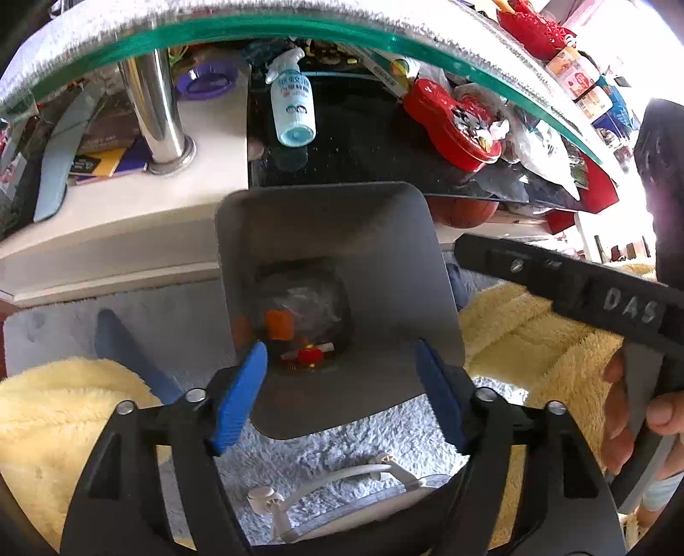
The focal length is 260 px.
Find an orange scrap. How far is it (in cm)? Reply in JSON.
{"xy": [279, 323], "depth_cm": 18.3}
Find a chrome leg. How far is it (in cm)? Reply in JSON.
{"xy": [156, 111], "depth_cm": 13.3}
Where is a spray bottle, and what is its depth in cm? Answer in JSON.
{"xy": [293, 107], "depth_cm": 21.3}
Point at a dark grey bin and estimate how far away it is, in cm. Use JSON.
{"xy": [376, 239], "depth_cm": 22.1}
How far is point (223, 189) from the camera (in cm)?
20.5
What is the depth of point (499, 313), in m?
0.29
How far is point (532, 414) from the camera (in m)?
0.06
